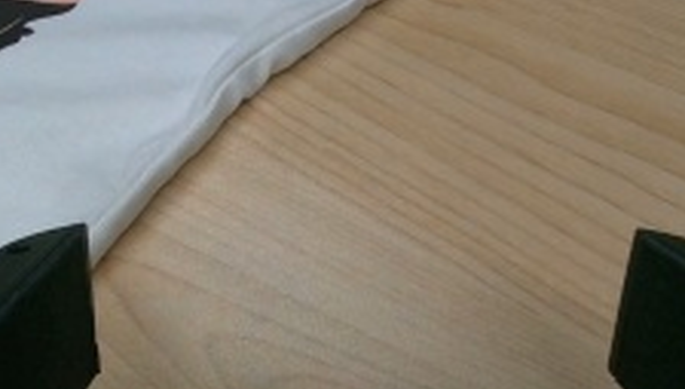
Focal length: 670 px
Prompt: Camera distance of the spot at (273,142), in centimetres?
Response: 16 centimetres

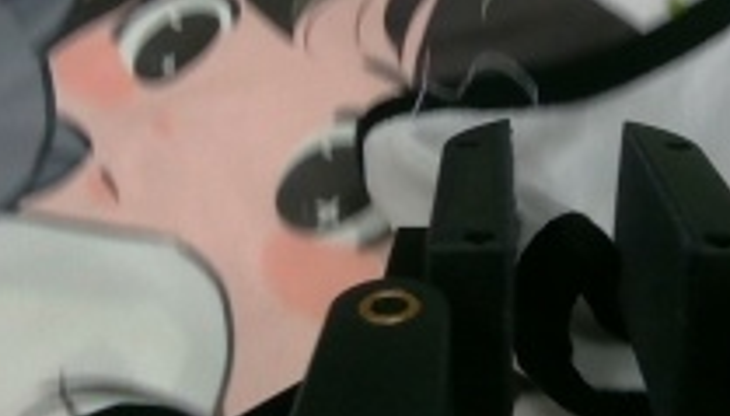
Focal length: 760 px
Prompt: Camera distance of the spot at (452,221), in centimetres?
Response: 8 centimetres

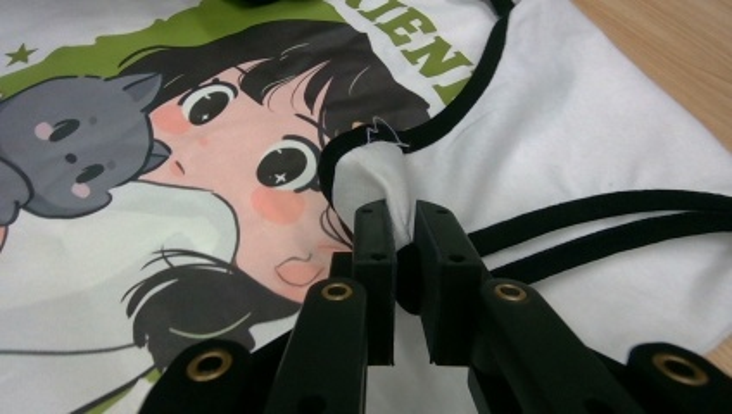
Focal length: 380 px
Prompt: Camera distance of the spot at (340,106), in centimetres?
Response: 16 centimetres

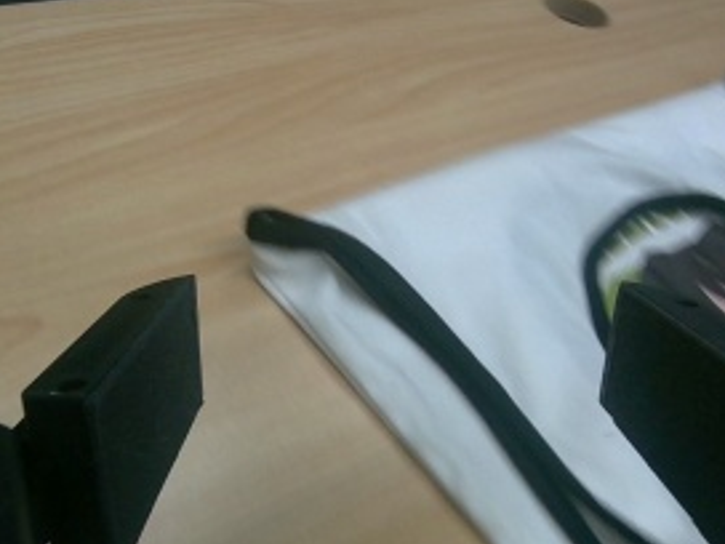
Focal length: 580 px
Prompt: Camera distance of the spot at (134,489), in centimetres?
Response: 7 centimetres

